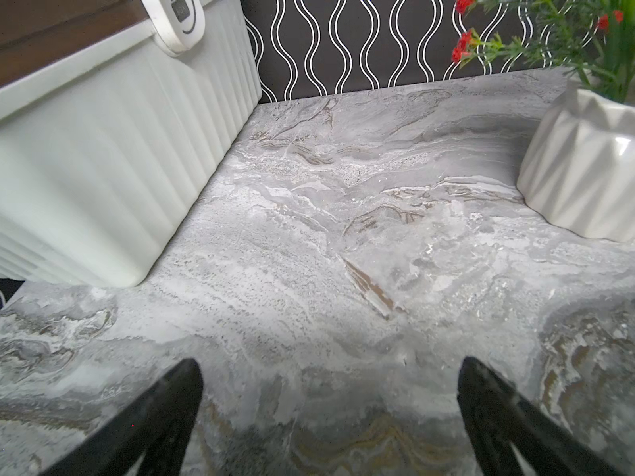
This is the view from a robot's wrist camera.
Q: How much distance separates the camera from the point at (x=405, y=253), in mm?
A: Its depth is about 191 millimetres.
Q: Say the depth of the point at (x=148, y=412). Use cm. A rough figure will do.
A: 7 centimetres, roughly.
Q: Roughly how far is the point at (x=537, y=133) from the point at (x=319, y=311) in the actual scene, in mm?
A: Somewhere around 198 millimetres.
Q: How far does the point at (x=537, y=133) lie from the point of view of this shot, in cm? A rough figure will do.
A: It's about 18 centimetres away.
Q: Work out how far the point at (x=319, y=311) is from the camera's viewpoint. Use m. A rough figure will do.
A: The point at (x=319, y=311) sits about 0.18 metres away.
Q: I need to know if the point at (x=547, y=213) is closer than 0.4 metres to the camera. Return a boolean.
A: true
